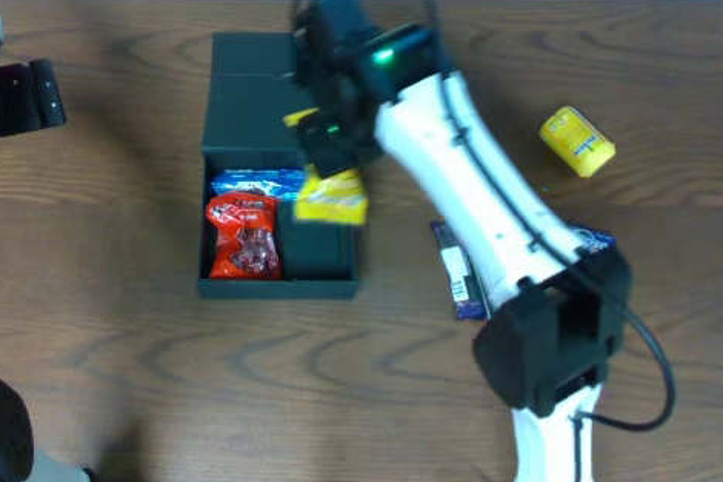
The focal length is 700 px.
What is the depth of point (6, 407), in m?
0.47
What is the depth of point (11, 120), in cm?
69.6
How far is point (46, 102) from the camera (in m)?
0.71
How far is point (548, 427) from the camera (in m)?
0.55
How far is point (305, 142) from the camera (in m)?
0.72
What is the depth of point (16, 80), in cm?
68.6
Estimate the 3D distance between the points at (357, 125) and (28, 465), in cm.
38.2
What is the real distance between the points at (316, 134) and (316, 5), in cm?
14.7
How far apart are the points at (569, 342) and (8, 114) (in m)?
0.55
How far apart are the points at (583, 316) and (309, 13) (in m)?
0.34
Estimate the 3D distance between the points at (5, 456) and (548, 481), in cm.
44.4
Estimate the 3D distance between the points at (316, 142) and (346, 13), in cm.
14.7
